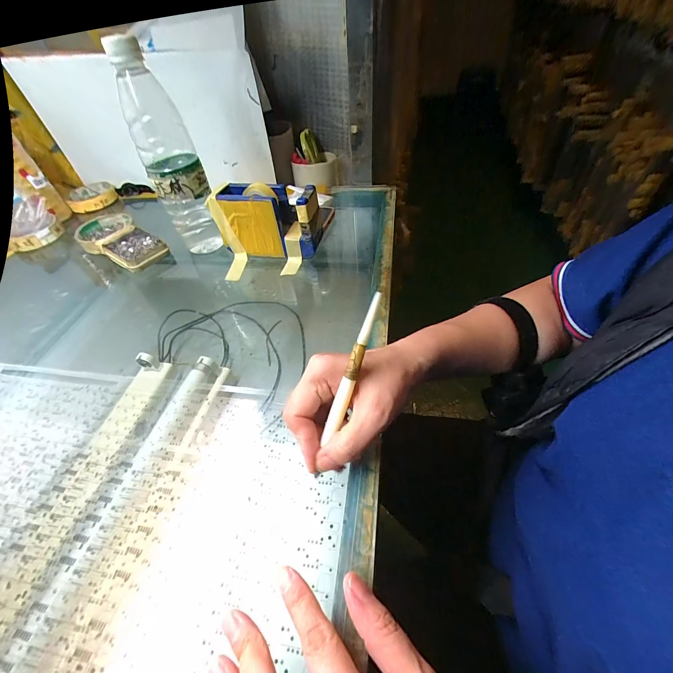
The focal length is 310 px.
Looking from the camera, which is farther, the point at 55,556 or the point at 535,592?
the point at 535,592

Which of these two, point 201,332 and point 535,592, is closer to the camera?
point 535,592

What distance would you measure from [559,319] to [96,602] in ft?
1.356

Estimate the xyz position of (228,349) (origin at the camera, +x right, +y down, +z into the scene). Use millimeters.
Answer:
(-194, 24, 564)

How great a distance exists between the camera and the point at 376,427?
203 mm

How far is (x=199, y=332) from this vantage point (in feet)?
1.848

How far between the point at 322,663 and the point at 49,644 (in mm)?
167

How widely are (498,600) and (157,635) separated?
0.264 metres

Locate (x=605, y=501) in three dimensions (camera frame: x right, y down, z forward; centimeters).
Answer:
(15.4, 9.5, 18.0)

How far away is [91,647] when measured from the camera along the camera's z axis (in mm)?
182

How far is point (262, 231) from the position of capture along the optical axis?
406 millimetres

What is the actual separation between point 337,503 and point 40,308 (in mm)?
745

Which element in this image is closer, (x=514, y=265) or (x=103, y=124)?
(x=103, y=124)

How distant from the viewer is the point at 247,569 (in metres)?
0.200

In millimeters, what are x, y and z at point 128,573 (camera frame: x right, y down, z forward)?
(-135, 155, 204)

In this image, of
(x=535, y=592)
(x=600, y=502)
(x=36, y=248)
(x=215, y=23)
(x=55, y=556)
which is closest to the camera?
(x=600, y=502)

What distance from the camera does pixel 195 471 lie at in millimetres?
243

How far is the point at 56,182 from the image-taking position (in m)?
0.631

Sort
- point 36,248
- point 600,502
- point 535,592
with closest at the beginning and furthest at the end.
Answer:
1. point 600,502
2. point 535,592
3. point 36,248

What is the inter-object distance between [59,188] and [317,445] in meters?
0.788

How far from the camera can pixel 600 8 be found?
1.251m

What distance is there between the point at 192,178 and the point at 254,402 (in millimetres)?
298

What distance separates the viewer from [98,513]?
230mm
